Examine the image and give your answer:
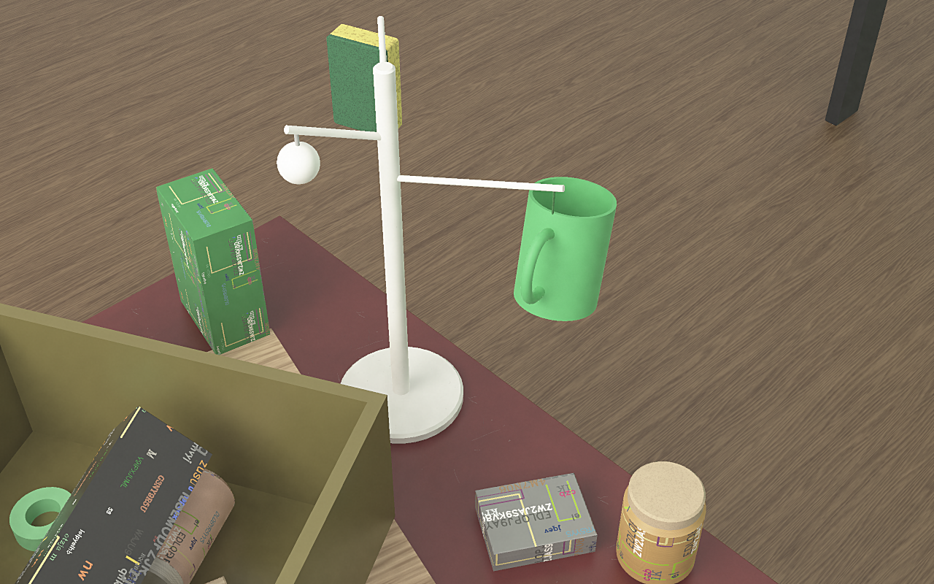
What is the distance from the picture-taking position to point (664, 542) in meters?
1.00

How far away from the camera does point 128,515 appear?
93.7 centimetres

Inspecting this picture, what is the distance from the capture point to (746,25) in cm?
337.1

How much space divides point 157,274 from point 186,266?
1385 mm

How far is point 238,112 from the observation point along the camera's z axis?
9.949ft

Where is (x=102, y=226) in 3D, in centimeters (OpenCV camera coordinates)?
(-84.1, -15.1, 268.3)

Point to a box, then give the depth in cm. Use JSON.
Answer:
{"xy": [535, 521], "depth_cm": 107.4}

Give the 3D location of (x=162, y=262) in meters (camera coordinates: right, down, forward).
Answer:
(-0.678, -0.066, 2.590)

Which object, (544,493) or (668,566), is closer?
(668,566)

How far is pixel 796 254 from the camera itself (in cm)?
261.5

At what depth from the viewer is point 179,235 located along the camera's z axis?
1.21 meters

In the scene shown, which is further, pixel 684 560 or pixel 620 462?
pixel 620 462

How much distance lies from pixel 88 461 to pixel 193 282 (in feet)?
0.69

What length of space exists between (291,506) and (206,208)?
0.32 meters

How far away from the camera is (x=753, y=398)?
7.518ft

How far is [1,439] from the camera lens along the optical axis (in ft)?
3.72

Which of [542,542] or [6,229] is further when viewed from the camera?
[6,229]

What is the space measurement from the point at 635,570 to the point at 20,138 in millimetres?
2379
